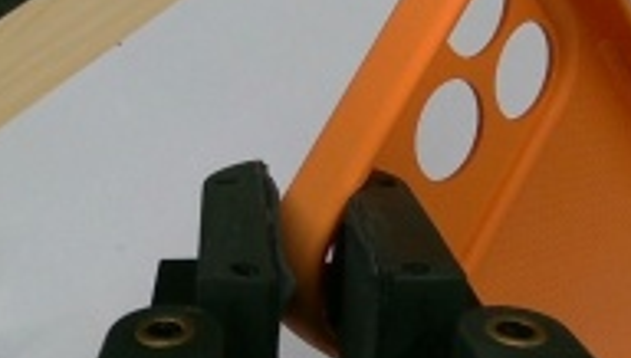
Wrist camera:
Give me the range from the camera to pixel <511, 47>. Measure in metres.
Roughly 0.39 metres.

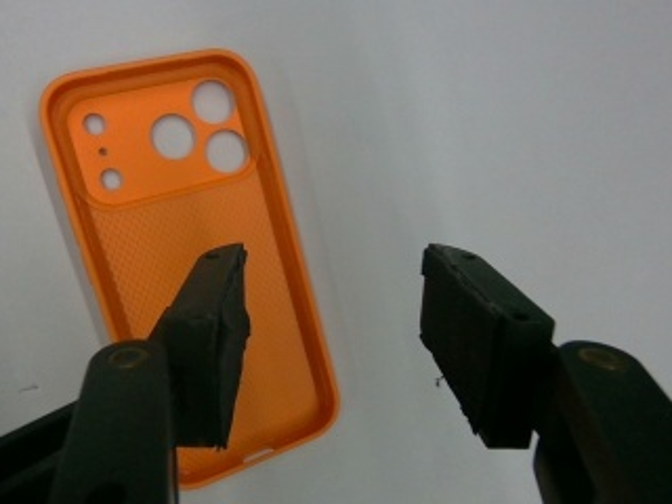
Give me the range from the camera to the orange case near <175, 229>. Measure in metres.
Roughly 0.17 metres.

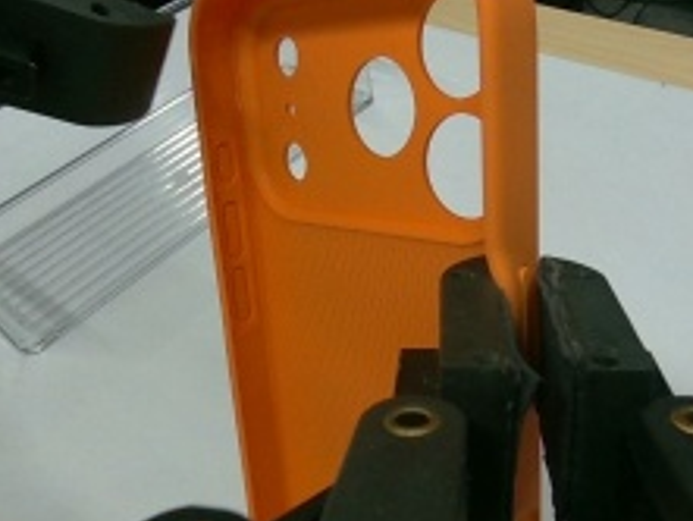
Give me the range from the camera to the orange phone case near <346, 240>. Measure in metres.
Roughly 0.11 metres.

